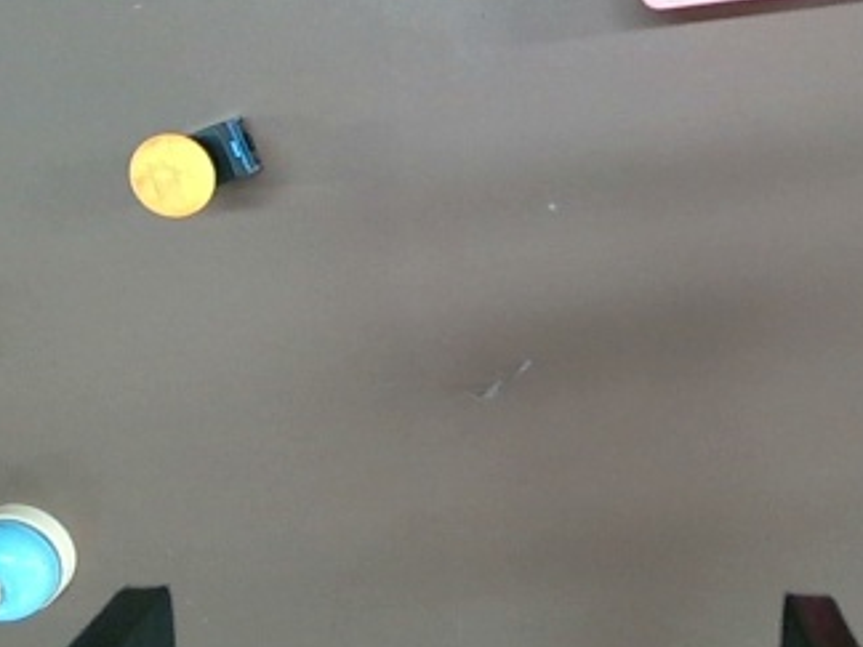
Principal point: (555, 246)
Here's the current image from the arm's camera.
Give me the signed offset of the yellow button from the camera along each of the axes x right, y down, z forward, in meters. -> (-0.175, -0.033, 0.469)
